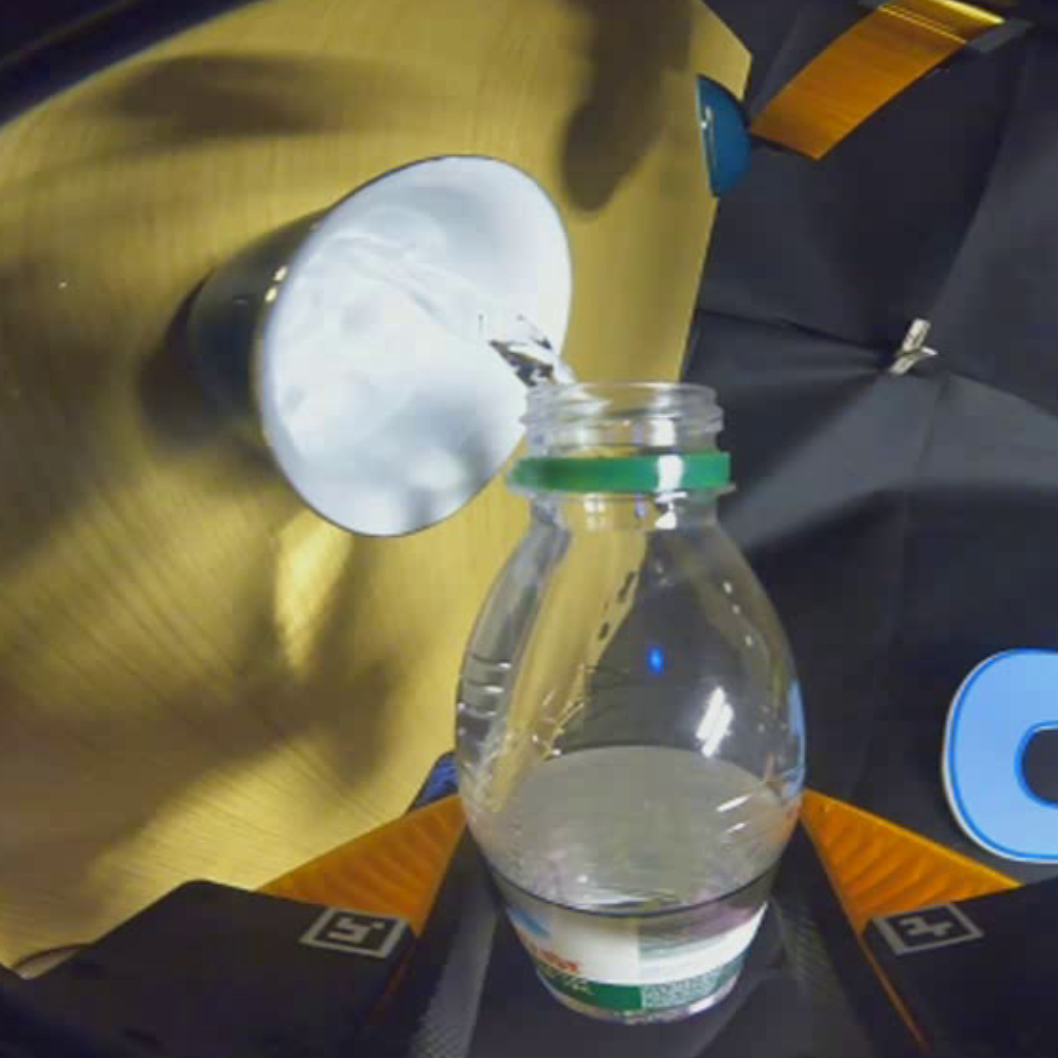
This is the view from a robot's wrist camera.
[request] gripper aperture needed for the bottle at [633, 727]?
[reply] about 2.3 inches
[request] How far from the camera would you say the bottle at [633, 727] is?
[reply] about 3.7 inches
